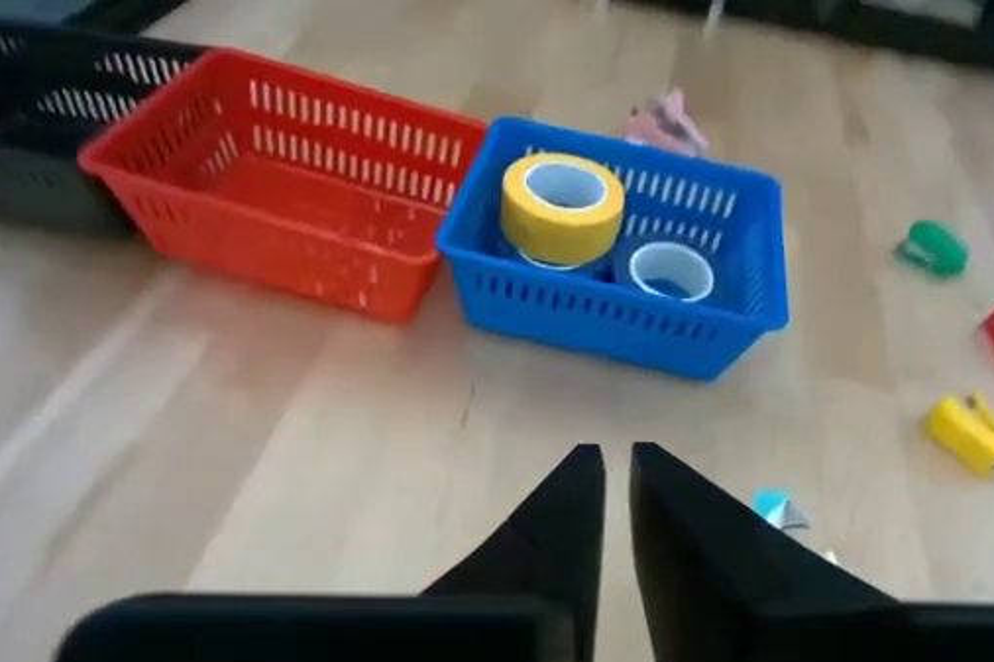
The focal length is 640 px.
If the gripper wants to steer clear of the blue tape roll at pixel [668, 270], which way should it move laterally? Answer: left
Considering only vertical motion in the image, which direction moves the gripper toward the yellow tape roll at pixel [562, 207]? Answer: up
